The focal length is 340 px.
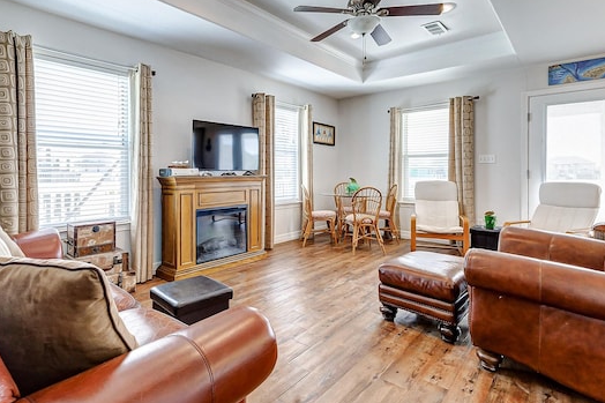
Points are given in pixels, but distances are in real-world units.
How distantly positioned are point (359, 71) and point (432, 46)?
1092 millimetres

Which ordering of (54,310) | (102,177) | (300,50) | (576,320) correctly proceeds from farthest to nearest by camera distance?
(300,50), (102,177), (576,320), (54,310)

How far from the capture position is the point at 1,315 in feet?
2.43

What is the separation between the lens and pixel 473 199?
5.15 meters

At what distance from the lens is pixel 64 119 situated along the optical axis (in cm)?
306

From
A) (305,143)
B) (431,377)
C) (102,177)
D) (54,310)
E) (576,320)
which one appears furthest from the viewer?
(305,143)

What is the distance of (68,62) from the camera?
10.0 feet

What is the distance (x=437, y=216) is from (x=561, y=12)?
253cm

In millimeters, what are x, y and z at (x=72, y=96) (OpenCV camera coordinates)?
(-2159, -985, 3107)

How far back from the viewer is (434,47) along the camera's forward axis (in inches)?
188

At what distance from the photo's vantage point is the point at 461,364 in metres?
2.04

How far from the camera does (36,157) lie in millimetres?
2757

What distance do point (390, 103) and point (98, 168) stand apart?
4.60 m

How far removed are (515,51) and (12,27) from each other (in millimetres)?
5158

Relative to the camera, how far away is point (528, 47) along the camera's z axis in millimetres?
4038

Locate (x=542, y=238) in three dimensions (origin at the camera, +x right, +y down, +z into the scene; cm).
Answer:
(156, 24, 231)

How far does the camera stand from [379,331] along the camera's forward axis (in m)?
2.43

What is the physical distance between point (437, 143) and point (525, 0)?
2.74 meters

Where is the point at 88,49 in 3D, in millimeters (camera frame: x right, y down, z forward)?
(-2046, -1456, 3164)

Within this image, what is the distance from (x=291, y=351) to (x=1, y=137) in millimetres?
2694

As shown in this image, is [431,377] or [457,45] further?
[457,45]

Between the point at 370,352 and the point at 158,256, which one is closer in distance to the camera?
the point at 370,352

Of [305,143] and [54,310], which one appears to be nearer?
[54,310]
